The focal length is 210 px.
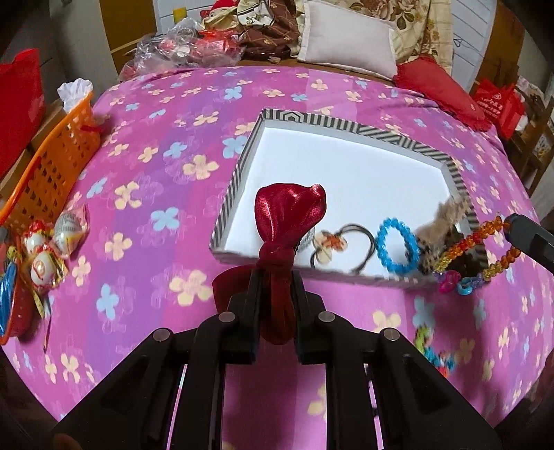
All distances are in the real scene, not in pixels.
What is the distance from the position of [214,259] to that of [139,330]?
113 millimetres

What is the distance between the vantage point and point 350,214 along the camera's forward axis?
23.4 cm

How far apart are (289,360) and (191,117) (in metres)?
0.400

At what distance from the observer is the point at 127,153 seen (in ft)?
0.966

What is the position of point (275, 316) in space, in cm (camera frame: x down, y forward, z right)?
(4.5, 10.1, 0.1)

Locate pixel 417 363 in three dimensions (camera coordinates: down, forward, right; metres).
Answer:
(0.045, 0.047, 0.047)

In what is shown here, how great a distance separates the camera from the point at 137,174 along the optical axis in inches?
10.47

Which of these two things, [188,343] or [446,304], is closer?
[188,343]

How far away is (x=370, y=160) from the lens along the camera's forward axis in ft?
0.922

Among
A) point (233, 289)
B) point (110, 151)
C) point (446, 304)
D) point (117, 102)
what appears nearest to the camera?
point (233, 289)

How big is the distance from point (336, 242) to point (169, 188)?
0.700 feet

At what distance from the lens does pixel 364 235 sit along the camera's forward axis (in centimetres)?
22.1

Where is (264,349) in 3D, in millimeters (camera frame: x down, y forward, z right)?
(108, 166, -9)

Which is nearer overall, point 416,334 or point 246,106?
point 416,334

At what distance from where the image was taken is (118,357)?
146 mm

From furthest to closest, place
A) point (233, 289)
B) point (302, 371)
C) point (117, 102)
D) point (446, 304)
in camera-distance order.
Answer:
point (117, 102) → point (446, 304) → point (302, 371) → point (233, 289)

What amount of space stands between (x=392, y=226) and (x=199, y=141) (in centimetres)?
29.7

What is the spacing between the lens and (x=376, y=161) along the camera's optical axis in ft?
0.920

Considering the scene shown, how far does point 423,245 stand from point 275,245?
183 mm

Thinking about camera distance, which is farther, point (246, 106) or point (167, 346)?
point (246, 106)

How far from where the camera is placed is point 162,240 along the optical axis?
0.215 meters

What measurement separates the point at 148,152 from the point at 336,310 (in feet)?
1.140

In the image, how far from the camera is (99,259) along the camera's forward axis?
0.199m
